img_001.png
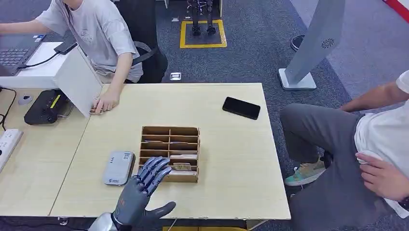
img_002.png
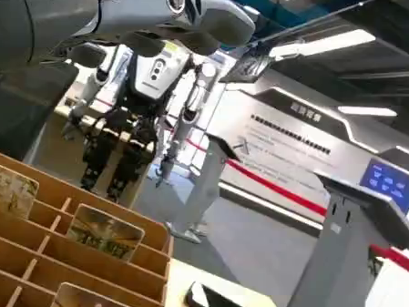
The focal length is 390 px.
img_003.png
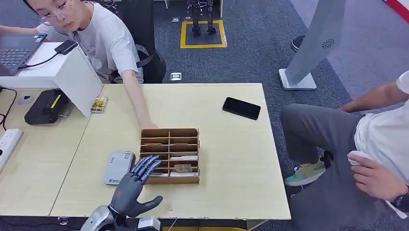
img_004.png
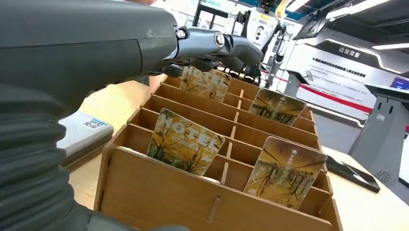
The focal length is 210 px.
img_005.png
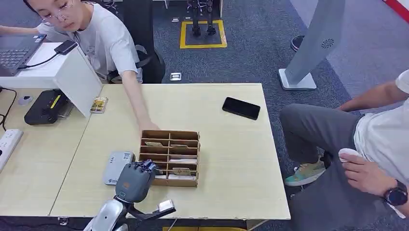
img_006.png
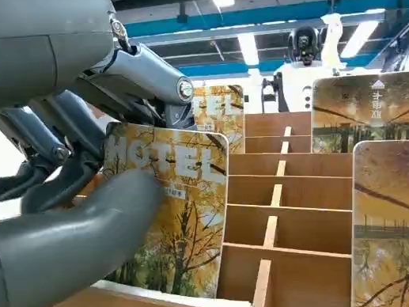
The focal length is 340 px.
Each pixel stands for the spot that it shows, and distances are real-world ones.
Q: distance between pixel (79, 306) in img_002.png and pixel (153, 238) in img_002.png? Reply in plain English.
As the crow flies, pixel (79, 306) in img_002.png to pixel (153, 238) in img_002.png is 12.0 cm.

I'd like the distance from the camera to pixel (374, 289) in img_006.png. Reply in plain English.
Measured from the camera, pixel (374, 289) in img_006.png is 9.7 cm away.

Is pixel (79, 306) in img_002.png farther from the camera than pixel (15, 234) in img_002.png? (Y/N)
N

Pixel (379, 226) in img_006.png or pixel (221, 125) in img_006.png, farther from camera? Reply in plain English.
When pixel (379, 226) in img_006.png and pixel (221, 125) in img_006.png are compared by camera distance, the farther is pixel (221, 125) in img_006.png.

